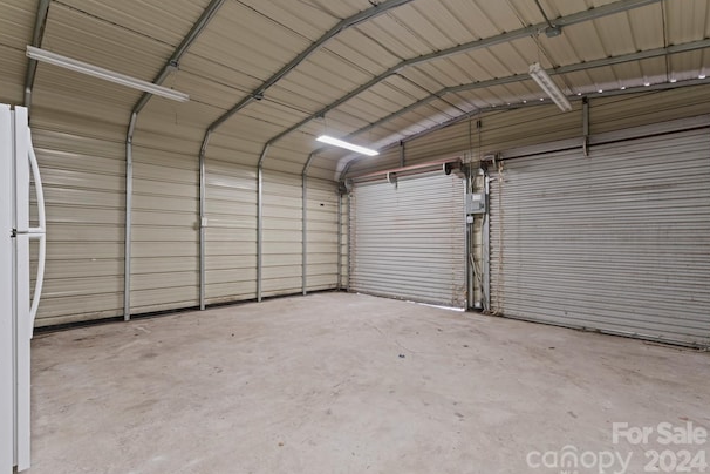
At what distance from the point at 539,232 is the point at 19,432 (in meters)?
6.55

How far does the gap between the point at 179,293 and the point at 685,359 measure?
7.76m

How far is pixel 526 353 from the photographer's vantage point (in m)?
3.98

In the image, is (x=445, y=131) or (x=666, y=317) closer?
(x=666, y=317)

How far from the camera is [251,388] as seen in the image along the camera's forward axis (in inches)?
119

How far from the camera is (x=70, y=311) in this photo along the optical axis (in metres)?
5.17

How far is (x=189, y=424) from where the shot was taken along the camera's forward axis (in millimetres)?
2452

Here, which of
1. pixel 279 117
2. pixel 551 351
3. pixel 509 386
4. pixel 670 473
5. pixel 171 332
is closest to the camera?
pixel 670 473

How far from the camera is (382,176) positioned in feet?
26.9

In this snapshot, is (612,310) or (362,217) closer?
(612,310)

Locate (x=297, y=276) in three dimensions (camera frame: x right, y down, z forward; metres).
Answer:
(-1.47, 1.00, 8.28)

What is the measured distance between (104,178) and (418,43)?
5.46 m

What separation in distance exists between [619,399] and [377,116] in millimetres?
5623

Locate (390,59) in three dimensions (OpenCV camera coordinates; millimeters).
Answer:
(515, -2534, 4680)

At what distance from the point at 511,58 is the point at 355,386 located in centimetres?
464

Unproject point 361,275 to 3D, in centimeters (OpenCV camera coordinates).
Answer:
(18, 103, 879)

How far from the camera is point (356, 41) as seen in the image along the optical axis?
4.25 metres

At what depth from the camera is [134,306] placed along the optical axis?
577 centimetres

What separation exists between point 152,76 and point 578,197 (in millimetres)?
6732

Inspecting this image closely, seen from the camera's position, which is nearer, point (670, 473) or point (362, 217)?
point (670, 473)

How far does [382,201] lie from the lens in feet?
27.1

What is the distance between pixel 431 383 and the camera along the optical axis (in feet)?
10.3

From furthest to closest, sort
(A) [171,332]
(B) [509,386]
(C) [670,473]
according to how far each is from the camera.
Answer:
1. (A) [171,332]
2. (B) [509,386]
3. (C) [670,473]
